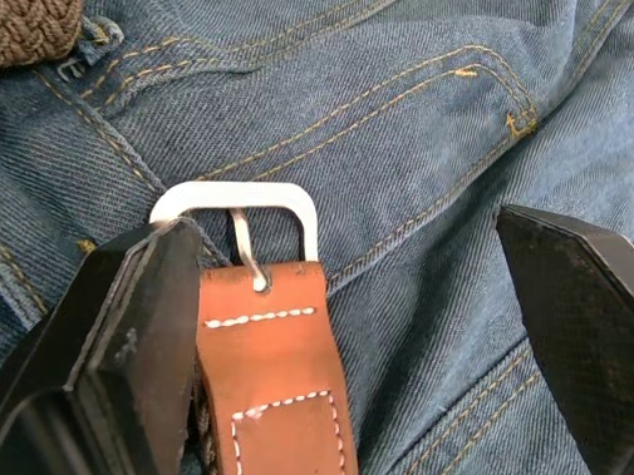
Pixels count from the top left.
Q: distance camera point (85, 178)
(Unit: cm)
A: 9.6 centimeters
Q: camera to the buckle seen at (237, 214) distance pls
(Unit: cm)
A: 11.3 centimeters
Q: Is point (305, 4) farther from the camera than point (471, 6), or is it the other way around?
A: Point (471, 6)
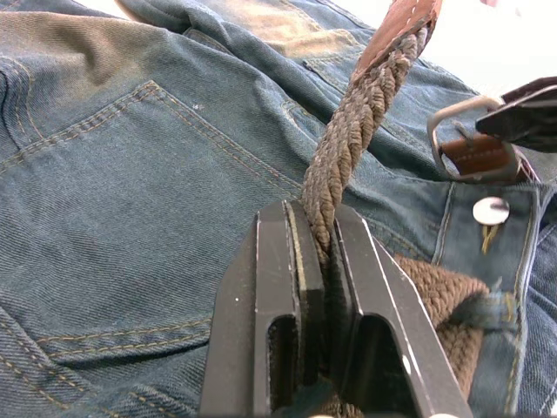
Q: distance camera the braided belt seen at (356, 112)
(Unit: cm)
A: 7.9 centimeters
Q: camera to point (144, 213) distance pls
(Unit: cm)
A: 17.5 centimeters
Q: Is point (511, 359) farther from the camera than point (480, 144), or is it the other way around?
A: Point (480, 144)
